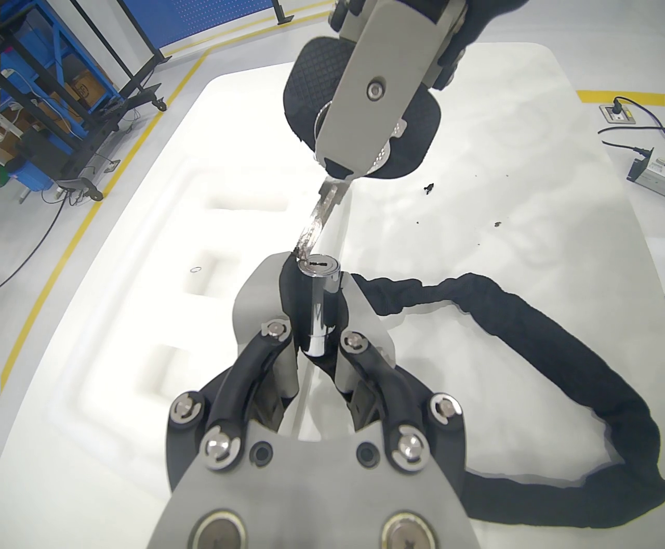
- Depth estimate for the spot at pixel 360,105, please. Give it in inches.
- 2.8 inches
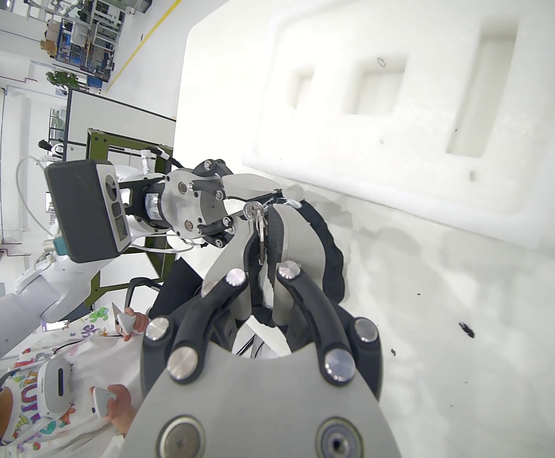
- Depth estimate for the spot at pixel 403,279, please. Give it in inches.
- 7.8 inches
